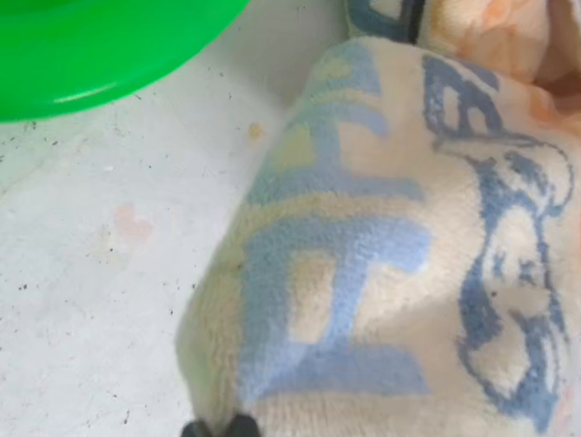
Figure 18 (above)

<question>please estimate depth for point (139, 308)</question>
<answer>approx. 21.9 cm</answer>
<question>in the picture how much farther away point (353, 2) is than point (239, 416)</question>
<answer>approx. 13.9 cm</answer>
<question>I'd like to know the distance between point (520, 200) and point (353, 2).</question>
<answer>approx. 11.2 cm</answer>
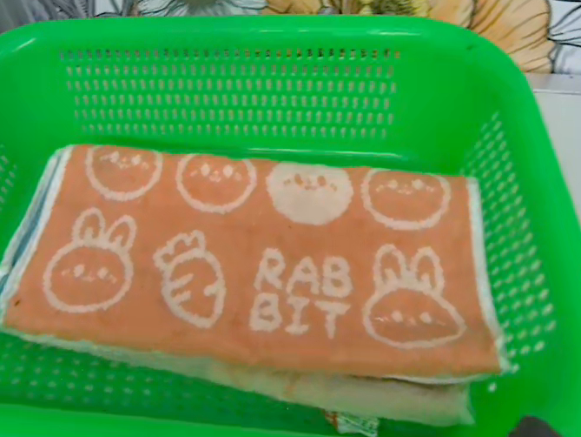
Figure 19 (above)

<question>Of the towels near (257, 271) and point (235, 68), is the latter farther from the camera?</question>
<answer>yes</answer>
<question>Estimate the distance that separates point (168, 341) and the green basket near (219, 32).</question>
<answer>approx. 19.3 cm</answer>
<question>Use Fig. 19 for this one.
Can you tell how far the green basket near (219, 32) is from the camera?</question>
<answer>approx. 38.5 cm</answer>
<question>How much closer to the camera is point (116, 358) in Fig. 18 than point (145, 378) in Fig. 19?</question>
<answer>13.7 cm</answer>
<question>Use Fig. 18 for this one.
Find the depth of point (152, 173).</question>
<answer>approx. 21.1 cm</answer>
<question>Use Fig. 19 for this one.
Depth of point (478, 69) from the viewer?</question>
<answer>approx. 37.0 cm</answer>
